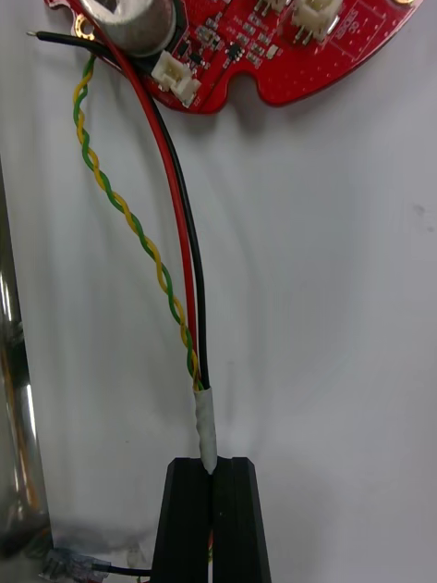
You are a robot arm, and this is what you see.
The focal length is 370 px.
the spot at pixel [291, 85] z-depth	8 centimeters.
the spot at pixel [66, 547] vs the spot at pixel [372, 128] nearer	The spot at pixel [372, 128].
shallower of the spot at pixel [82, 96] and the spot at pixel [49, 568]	The spot at pixel [82, 96].
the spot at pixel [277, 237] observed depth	10 centimeters.
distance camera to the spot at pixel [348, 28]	7 centimeters.
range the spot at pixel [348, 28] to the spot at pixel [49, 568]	19 centimeters.
